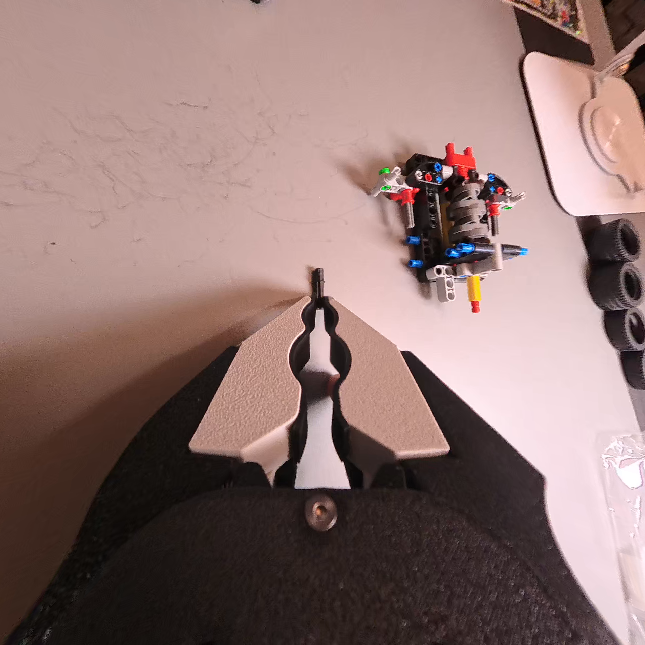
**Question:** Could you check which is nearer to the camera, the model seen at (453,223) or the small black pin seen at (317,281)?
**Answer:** the small black pin

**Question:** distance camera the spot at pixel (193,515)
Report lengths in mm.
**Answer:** about 49 millimetres

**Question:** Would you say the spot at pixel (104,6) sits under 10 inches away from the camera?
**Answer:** yes

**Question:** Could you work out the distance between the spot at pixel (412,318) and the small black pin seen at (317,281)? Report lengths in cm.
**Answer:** about 7 centimetres

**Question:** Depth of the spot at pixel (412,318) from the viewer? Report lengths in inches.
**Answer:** about 7 inches

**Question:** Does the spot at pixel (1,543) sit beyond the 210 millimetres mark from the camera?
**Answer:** no

